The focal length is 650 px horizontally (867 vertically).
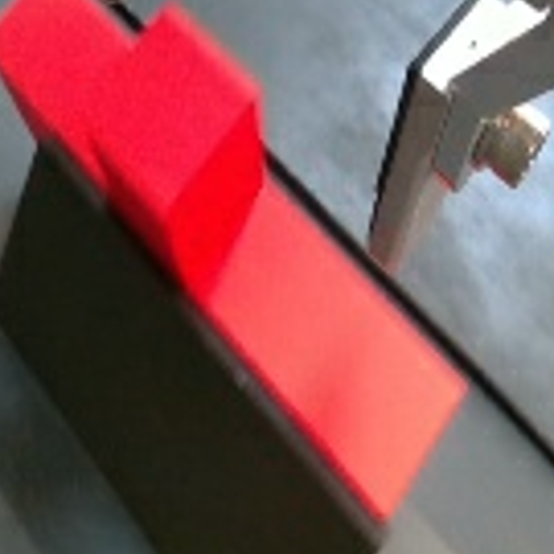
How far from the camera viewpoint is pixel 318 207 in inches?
15.83

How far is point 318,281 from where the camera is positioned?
164 mm

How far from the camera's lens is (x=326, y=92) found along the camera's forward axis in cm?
41.9

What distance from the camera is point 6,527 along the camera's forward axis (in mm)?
152

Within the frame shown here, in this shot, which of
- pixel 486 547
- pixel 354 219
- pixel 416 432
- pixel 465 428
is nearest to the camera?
pixel 416 432

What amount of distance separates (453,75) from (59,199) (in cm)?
11.3

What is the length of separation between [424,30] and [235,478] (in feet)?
1.103

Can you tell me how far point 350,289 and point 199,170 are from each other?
4.8 centimetres

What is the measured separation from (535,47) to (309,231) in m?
0.082

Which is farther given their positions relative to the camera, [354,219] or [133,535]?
[354,219]

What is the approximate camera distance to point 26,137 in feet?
0.882

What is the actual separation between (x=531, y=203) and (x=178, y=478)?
29.6 centimetres

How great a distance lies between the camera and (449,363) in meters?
0.372

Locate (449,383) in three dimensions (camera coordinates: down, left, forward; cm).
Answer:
(1.8, -4.0, 15.7)

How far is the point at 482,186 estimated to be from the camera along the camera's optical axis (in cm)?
39.6

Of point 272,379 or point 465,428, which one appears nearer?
point 272,379

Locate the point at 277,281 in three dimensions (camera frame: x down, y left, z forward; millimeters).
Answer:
(1, 0, 165)

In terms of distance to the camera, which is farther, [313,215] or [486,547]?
[313,215]

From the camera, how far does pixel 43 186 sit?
0.175 metres

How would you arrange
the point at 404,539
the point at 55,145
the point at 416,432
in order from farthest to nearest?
the point at 404,539, the point at 55,145, the point at 416,432

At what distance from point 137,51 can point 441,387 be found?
9.2 cm

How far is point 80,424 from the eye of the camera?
7.11 inches

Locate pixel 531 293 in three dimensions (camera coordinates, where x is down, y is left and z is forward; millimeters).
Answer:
(6, -142, 377)
